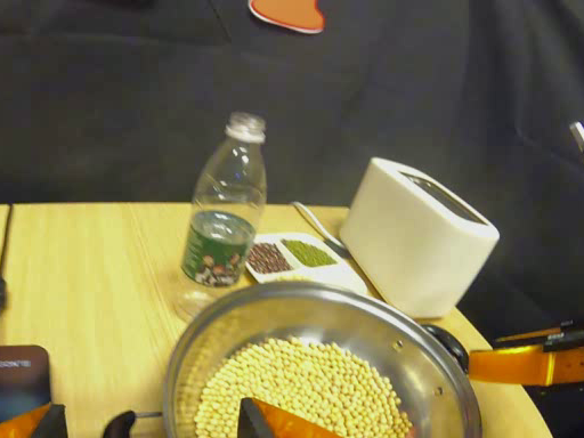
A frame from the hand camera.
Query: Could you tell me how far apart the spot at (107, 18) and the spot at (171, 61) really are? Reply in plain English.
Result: The vector from the spot at (107, 18) to the spot at (171, 61) has a length of 107 millimetres.
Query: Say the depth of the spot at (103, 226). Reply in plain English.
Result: From the lens, the spot at (103, 226) is about 426 millimetres away.
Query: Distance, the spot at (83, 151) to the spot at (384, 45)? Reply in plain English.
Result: The segment joining the spot at (83, 151) and the spot at (384, 45) has a length of 558 millimetres.
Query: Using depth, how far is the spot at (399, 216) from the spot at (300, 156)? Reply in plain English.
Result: The distance separating the spot at (399, 216) and the spot at (300, 156) is roughly 216 millimetres.
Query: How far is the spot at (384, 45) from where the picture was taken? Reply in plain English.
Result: The camera is separated from the spot at (384, 45) by 581 millimetres.
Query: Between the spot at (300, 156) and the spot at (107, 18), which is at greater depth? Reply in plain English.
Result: As for the spot at (300, 156) and the spot at (107, 18), the farther away is the spot at (300, 156).
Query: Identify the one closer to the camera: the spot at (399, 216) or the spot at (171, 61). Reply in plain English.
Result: The spot at (399, 216) and the spot at (171, 61) differ in depth, and the closer of them is the spot at (171, 61).
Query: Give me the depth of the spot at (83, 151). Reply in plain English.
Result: The camera sees the spot at (83, 151) at a depth of 421 millimetres.
